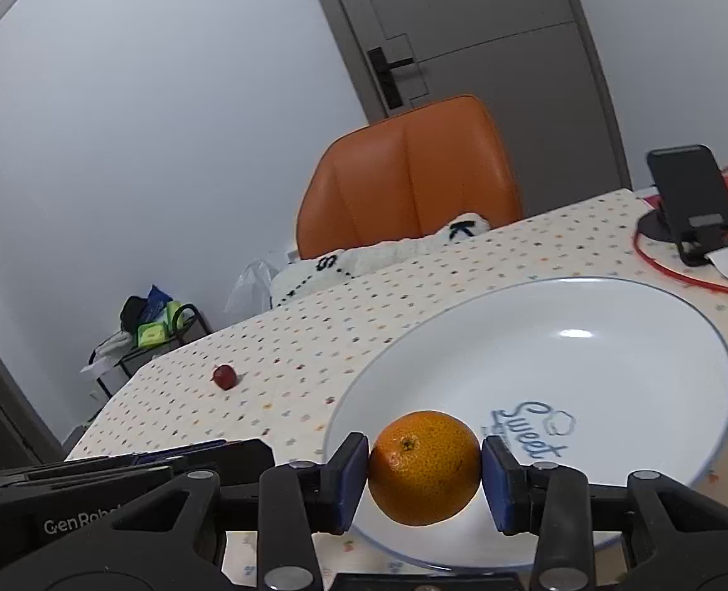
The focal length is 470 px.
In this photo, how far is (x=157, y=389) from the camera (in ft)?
1.741

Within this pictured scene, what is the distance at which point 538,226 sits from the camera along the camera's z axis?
0.481 m

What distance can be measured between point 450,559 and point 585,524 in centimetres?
9.8

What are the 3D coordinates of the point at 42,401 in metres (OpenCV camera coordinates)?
(-1.964, 0.572, 2.287)

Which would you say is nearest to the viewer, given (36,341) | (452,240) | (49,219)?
(452,240)

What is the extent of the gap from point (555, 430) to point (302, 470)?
0.527 feet

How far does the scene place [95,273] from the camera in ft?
6.556

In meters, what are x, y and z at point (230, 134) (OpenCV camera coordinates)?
(-0.527, -0.620, 1.691)

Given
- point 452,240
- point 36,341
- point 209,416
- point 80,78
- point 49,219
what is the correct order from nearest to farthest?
point 209,416
point 452,240
point 80,78
point 49,219
point 36,341

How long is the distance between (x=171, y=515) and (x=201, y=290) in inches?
79.02

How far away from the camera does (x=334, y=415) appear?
0.825ft

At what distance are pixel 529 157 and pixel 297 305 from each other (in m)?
1.335

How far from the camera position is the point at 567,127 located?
1.525 m

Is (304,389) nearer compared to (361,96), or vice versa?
(304,389)

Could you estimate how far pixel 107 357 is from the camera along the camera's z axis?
6.220ft

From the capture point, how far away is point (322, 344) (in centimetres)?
44.0

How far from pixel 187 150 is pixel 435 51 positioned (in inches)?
39.86

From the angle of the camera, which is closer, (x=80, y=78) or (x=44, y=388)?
(x=80, y=78)

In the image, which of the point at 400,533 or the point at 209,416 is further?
the point at 209,416

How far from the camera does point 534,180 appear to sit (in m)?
1.624

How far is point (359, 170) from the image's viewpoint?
2.897ft

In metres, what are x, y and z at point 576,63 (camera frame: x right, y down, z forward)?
(0.729, -0.860, 1.419)

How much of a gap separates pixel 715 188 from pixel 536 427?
0.265 m
